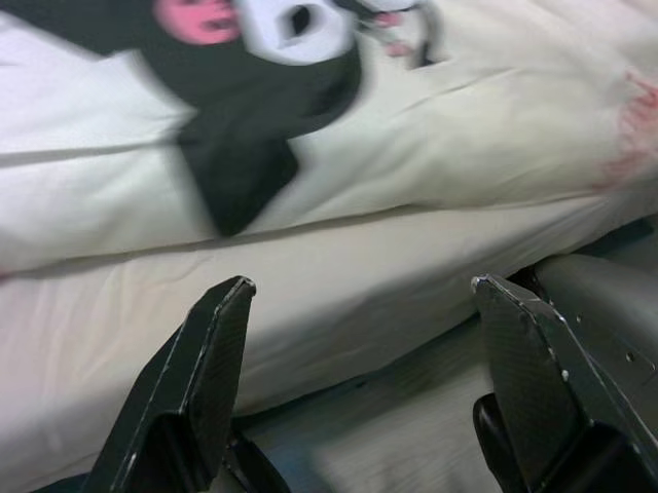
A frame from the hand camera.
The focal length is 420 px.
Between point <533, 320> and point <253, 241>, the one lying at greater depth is point <253, 241>.
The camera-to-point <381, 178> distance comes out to 24.6 centimetres.
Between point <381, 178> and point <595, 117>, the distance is 19.3 centimetres.
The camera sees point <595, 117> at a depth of 31.7 centimetres.
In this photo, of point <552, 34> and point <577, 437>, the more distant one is point <552, 34>.
